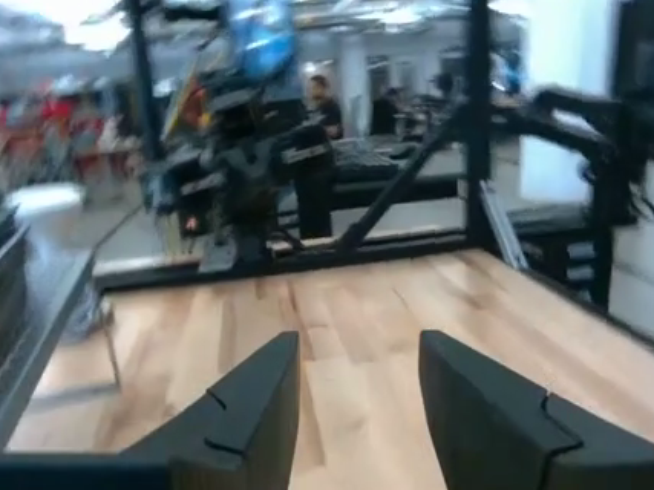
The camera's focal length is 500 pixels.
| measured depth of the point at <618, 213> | 0.815 m |
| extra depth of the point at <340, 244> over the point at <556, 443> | 0.720 m |
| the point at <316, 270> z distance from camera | 0.762 m |
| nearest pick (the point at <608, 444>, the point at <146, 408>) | the point at <608, 444> |
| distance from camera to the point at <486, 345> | 0.492 m |
